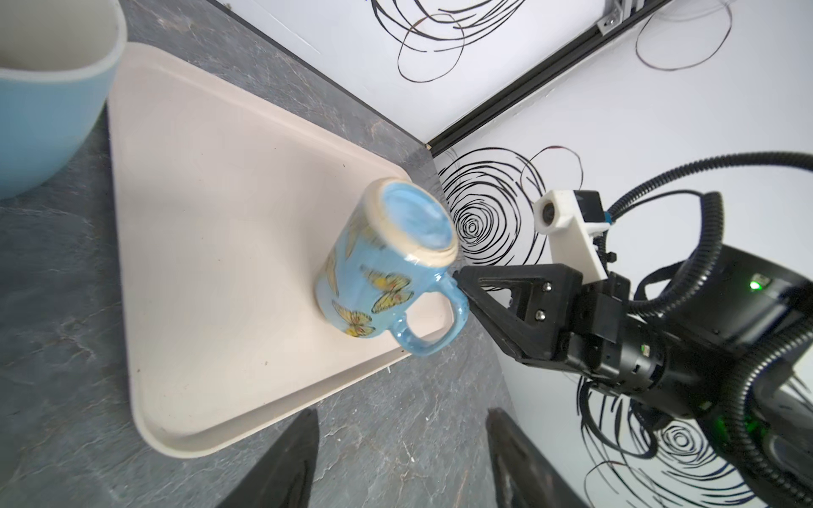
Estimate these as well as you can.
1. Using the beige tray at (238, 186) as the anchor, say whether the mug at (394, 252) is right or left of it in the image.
right
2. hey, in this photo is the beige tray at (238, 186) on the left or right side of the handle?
left
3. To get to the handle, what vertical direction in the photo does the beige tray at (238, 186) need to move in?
down
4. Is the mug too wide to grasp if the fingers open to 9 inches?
no
